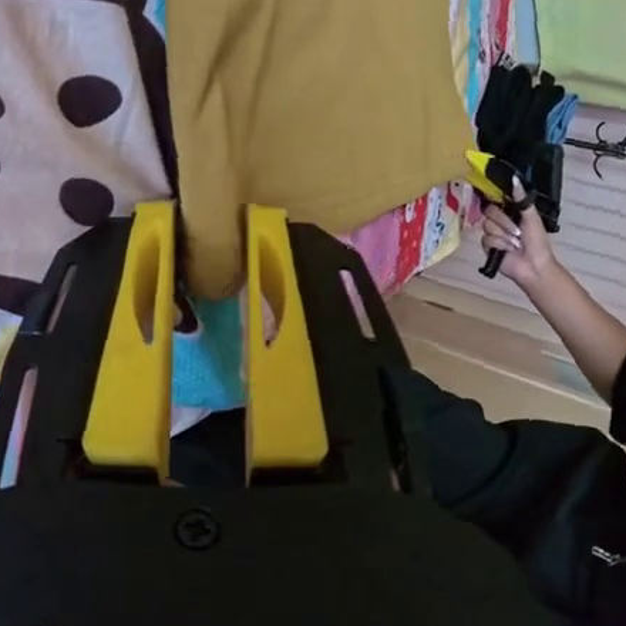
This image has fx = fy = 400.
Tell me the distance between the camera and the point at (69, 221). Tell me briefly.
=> The camera is 0.100 m from the point at (69, 221).
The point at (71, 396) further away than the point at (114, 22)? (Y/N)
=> N
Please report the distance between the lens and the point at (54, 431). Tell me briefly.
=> The point at (54, 431) sits about 0.061 m away.
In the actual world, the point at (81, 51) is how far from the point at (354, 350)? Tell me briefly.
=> ~0.109 m
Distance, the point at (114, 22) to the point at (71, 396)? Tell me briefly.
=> Best guess: 0.105 m.
